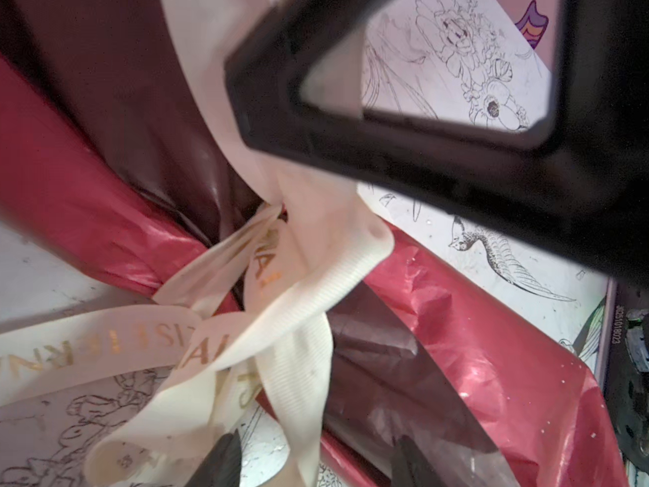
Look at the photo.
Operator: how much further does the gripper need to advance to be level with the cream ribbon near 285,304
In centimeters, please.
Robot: Approximately 0.7cm.
